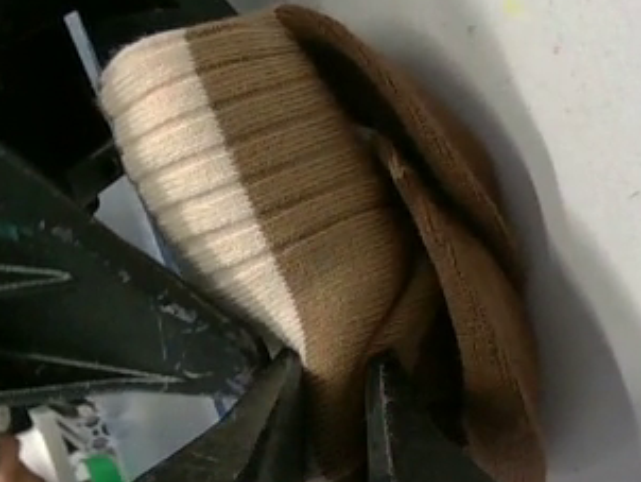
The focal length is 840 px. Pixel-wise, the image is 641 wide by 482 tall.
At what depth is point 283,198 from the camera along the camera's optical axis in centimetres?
13.6

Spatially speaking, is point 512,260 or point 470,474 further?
point 512,260

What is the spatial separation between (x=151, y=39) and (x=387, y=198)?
48 millimetres

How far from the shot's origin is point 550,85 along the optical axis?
0.420ft

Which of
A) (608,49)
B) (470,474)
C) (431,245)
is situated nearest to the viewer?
(470,474)

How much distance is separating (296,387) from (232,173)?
0.04 metres

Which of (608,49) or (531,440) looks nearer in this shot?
(608,49)

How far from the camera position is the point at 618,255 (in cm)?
12.5

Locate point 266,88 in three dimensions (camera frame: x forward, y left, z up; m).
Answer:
(0.142, 0.009, 0.026)

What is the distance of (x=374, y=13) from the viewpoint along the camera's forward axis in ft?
0.55

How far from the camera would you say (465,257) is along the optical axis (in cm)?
13.9

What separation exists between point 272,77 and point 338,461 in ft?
0.21

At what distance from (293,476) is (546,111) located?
68 millimetres

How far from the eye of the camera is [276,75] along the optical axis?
0.14m

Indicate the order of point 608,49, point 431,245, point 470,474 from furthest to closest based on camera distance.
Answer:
point 431,245
point 608,49
point 470,474

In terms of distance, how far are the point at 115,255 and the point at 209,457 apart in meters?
0.05

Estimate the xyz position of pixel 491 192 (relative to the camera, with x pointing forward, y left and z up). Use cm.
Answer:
(14.5, -3.0, 0.8)

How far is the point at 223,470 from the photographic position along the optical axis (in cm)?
9.2

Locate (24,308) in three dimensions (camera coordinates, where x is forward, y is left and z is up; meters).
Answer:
(0.158, 0.055, -0.013)

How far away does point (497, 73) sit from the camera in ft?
0.46

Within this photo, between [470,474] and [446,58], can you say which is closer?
[470,474]

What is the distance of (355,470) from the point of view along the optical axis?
139 millimetres
